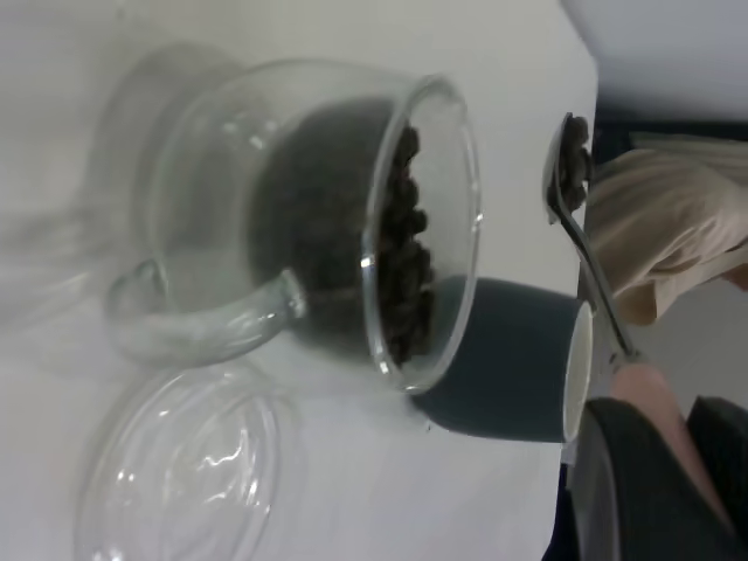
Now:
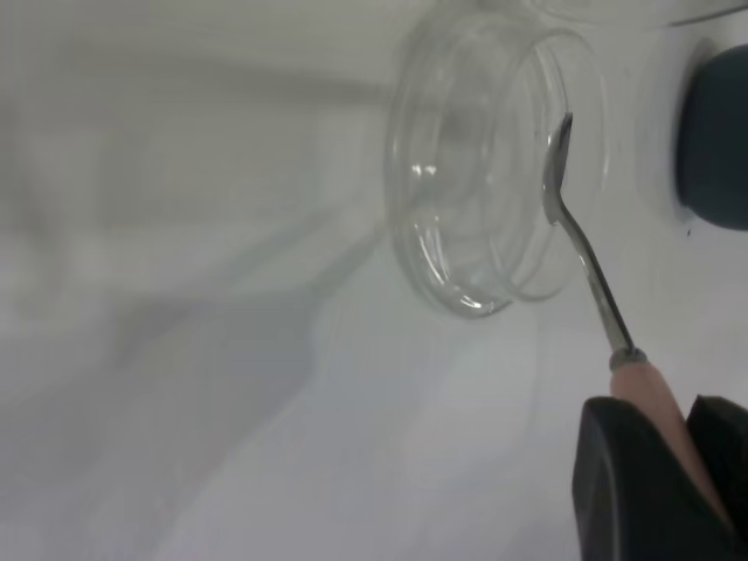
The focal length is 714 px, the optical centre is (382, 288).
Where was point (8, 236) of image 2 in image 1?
out of view
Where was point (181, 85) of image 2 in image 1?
out of view
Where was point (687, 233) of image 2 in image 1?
[427, 429]
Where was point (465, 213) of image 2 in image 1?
[174, 528]
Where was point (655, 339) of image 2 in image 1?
[399, 531]
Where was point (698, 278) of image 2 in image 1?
[442, 459]
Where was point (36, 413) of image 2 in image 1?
out of view
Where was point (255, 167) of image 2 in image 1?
out of view
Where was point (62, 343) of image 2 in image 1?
out of view
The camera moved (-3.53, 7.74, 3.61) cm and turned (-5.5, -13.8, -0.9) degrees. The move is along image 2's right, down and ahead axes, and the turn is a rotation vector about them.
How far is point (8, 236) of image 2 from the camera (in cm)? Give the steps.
Match in image 1: out of view, so can't triangulate
Depth by eye ≈ 11.3 cm
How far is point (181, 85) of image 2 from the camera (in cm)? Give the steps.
Match in image 1: out of view, so can't triangulate
Depth by eye ≈ 13.3 cm
